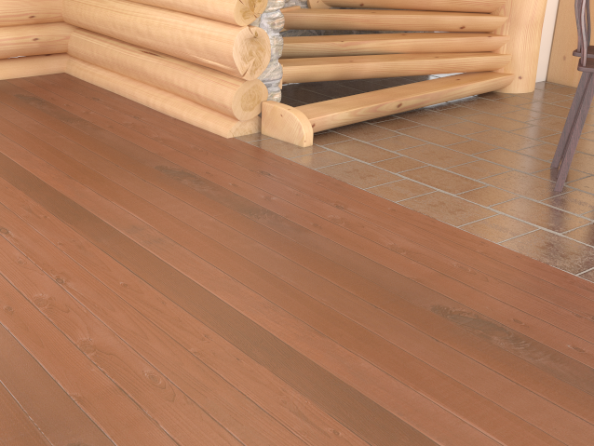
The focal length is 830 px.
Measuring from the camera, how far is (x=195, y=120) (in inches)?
276

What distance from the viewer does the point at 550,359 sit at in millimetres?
3677

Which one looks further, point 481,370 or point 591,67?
point 591,67

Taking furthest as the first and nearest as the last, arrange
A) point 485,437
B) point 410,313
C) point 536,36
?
1. point 536,36
2. point 410,313
3. point 485,437

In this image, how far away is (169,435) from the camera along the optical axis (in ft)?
9.93

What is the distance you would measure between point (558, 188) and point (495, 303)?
6.25ft

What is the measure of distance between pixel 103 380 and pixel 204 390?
1.38 feet

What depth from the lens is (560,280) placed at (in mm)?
4446

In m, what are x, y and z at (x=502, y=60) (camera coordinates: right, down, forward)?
(2.04, -1.62, 8.42)

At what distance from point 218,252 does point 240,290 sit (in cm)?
48

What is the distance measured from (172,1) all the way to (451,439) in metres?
5.00

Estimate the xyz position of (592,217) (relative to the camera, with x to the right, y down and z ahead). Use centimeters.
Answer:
(186, -3, 534)

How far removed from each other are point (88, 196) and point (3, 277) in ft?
4.06

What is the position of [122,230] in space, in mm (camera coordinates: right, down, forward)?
(-1032, 44, 4829)

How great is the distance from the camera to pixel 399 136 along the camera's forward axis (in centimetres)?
694

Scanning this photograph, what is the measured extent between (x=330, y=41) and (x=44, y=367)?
516cm

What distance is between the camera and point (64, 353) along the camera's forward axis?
3.53 meters

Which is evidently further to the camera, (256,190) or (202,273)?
(256,190)

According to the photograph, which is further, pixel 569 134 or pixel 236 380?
pixel 569 134

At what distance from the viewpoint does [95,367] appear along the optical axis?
343 centimetres

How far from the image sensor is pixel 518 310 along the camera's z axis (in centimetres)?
410

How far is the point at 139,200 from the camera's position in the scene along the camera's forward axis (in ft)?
17.4

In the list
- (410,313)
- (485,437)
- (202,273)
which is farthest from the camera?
(202,273)
